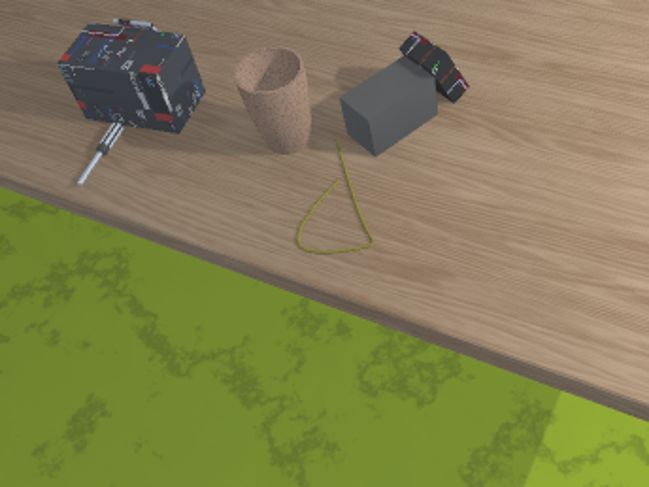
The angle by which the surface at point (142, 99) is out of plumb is 0 deg.
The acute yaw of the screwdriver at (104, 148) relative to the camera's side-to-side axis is 70 deg.
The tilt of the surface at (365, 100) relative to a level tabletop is 1 deg.
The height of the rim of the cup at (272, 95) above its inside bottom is 3.8 in.
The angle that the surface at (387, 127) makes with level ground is 90 deg.
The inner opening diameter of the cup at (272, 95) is 2.6 in.
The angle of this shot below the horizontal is 51 deg.
